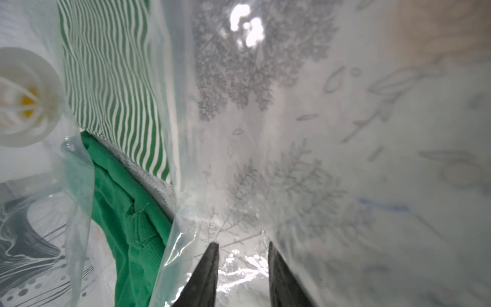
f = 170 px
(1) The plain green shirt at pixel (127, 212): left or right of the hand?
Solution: left
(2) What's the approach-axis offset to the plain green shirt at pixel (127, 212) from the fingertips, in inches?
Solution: 3.1
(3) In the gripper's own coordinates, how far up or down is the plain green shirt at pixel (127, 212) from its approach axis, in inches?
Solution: 2.0 down
